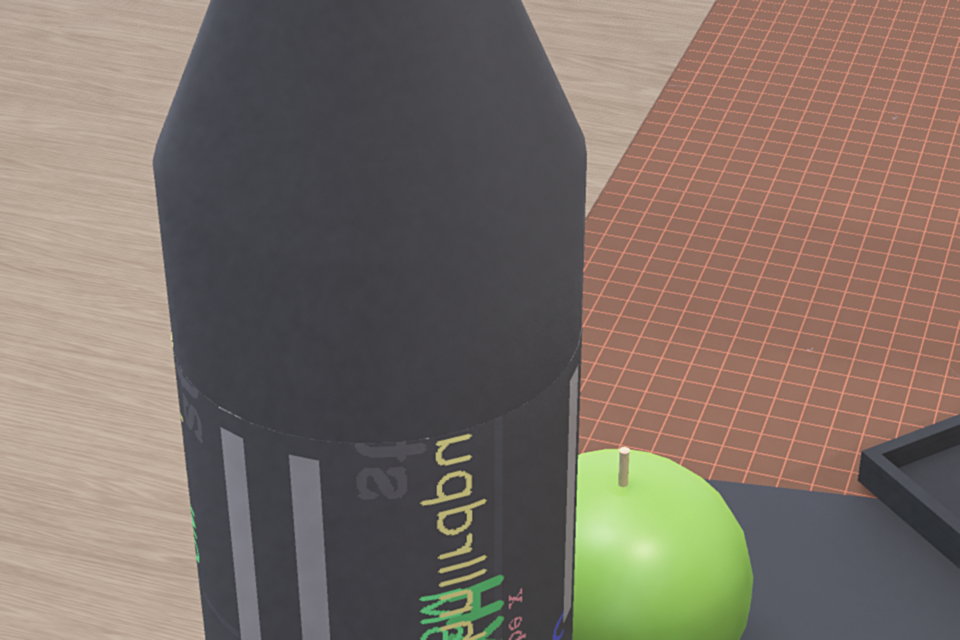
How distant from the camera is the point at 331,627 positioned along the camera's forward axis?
349mm

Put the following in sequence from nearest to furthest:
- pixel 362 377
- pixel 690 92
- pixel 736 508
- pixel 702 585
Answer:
pixel 362 377, pixel 702 585, pixel 736 508, pixel 690 92

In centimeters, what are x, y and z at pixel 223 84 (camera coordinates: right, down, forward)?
(-4.1, -3.8, 30.9)

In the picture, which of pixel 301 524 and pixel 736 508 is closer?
pixel 301 524

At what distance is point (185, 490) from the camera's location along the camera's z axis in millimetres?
1696

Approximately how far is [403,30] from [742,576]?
20.6 centimetres

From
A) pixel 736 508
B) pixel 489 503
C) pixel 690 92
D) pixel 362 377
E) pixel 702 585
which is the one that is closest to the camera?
pixel 362 377

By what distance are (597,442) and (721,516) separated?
4.59 inches

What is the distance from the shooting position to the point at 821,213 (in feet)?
2.255

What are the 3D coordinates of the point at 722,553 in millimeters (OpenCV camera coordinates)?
(57, 55, 453)

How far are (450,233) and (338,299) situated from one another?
21mm

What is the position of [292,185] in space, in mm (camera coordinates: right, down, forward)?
(-30, -21, 304)

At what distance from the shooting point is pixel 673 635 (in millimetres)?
445

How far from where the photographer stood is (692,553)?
0.448m

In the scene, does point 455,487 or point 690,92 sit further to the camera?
point 690,92

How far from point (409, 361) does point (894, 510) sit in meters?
0.266

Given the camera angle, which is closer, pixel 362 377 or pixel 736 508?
pixel 362 377

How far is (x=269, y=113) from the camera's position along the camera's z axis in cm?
30.4

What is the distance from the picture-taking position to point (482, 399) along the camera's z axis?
0.326 meters

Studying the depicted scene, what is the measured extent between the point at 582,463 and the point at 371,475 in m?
0.146

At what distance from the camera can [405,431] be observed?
32.4cm

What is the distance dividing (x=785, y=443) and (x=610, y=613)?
0.149 m

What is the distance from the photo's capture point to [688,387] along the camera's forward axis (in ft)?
1.963
